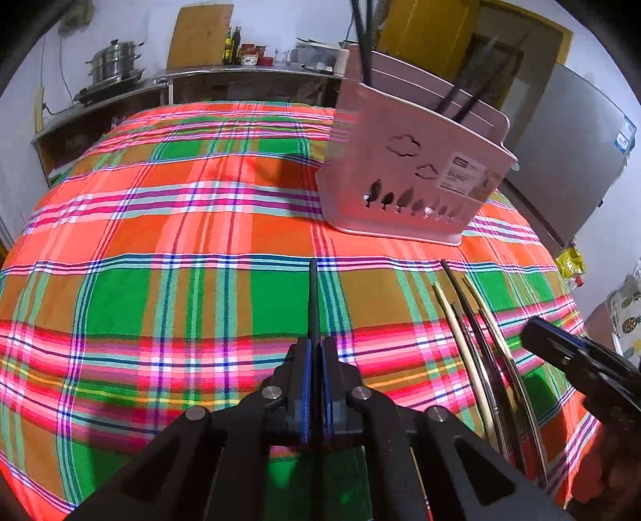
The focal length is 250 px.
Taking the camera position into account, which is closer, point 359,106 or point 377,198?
point 359,106

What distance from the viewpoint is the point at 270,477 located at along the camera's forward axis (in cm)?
8.4

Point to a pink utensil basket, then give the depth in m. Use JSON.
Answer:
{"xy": [412, 176], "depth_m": 0.156}

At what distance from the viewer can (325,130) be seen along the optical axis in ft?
0.942

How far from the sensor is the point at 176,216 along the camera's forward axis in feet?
0.513

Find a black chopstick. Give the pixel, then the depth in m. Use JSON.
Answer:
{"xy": [313, 296], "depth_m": 0.145}

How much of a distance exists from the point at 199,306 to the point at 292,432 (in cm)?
8.9

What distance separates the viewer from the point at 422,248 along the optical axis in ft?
0.656

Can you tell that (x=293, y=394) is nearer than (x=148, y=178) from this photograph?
Yes

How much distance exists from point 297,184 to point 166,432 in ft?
0.687

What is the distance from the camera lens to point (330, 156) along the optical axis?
0.198 meters

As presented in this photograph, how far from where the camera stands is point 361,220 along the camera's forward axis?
0.188m

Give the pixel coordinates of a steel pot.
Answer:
[114,60]

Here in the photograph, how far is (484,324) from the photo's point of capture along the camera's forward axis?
0.163 m

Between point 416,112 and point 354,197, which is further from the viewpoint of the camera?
point 354,197

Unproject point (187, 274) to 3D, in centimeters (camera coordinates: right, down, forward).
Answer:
(-7.8, -0.3, 13.3)

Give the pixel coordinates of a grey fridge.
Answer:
(569, 152)

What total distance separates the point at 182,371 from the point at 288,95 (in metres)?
1.667

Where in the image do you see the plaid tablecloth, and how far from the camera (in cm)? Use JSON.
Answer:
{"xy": [180, 248], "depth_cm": 14.2}

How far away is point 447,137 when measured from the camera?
127 millimetres

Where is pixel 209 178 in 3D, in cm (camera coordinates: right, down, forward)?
(-9.5, -8.9, 18.9)
